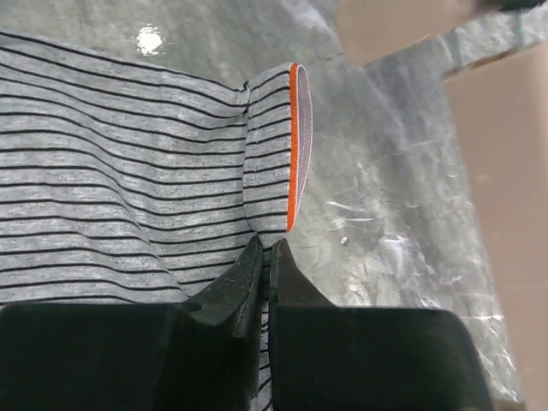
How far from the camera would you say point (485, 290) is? Maybe 0.226m.
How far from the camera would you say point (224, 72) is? Maybe 0.158m.
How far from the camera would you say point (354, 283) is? Maybe 0.182m.
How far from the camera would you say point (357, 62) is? Maybe 0.108m.
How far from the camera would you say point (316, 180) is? Maybe 0.176m.
